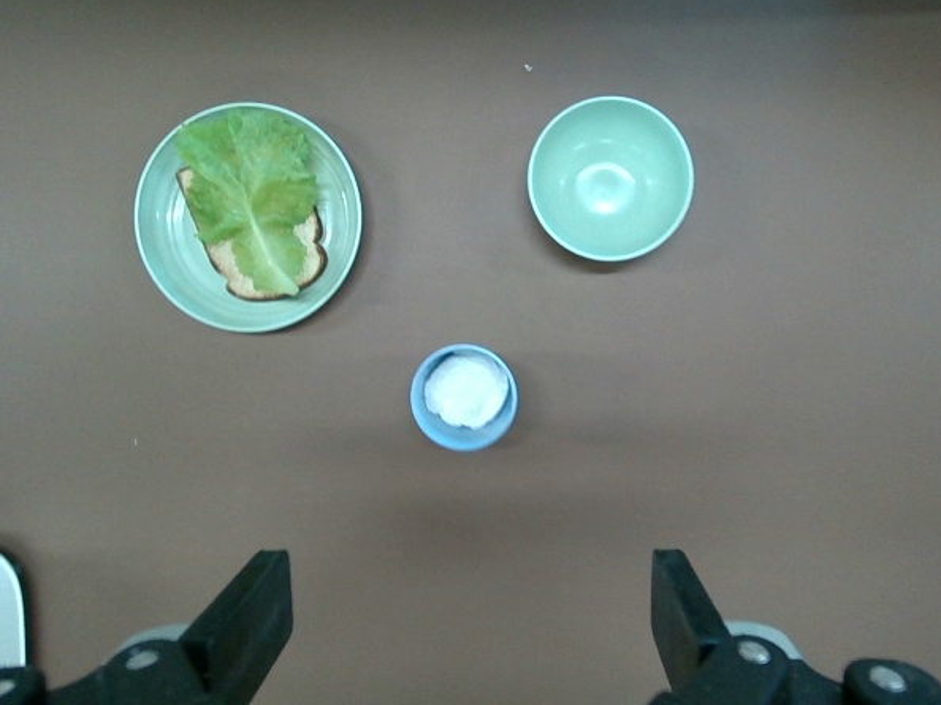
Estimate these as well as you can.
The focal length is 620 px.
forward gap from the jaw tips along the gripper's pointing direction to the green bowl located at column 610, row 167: 0.397 meters.
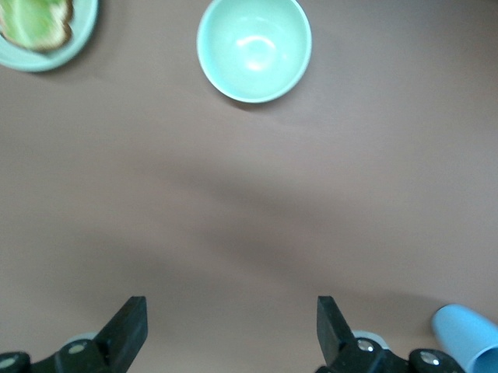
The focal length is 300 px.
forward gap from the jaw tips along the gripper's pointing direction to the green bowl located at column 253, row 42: 0.255 meters.
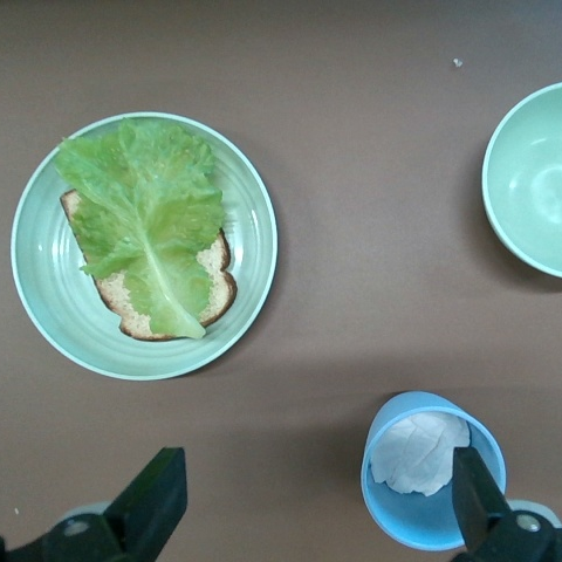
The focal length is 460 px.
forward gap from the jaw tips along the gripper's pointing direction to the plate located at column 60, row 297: 0.185 meters.
